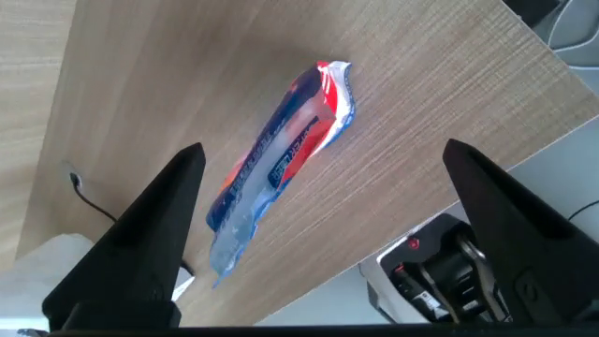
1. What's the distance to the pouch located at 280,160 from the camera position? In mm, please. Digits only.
176
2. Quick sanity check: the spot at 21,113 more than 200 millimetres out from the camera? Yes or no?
Yes.
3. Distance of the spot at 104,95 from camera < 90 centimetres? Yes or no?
Yes.
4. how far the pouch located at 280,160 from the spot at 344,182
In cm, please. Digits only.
14.9
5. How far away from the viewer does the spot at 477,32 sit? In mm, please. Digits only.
232
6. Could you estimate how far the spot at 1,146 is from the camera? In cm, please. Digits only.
47.6
